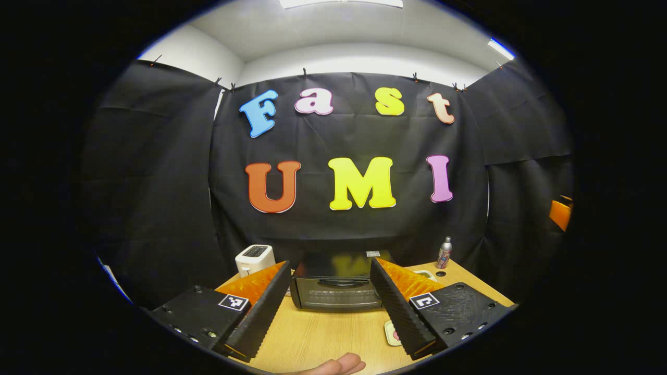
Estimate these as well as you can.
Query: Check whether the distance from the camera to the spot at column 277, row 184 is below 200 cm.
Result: yes
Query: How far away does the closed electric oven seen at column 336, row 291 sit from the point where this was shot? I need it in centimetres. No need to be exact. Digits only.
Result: 40
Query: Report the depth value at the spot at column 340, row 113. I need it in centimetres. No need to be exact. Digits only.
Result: 82
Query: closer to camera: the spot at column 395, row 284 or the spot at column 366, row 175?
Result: spot at column 395, row 284
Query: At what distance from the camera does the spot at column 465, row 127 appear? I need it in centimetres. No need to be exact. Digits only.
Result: 75
